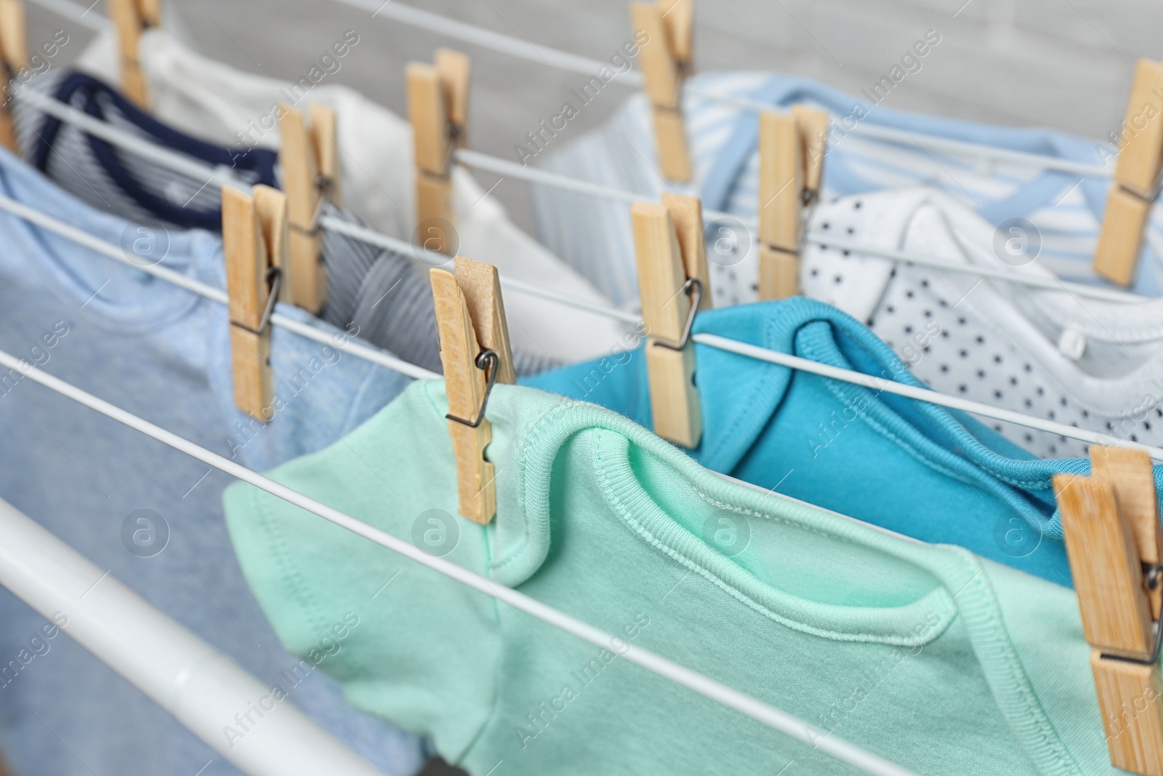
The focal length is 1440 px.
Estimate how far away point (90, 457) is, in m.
0.501
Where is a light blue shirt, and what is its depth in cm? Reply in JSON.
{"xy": [843, 174], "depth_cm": 52.7}
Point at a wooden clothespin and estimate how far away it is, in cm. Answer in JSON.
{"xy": [471, 372], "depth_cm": 35.6}
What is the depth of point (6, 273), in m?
0.474
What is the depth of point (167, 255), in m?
0.436
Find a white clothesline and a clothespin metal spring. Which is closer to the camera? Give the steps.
White clothesline: at (544, 178), depth ≈ 45.9 cm
Clothespin metal spring: at (490, 372), depth ≈ 36.3 cm
Comparison: 36.3 < 45.9
Closer: clothespin metal spring
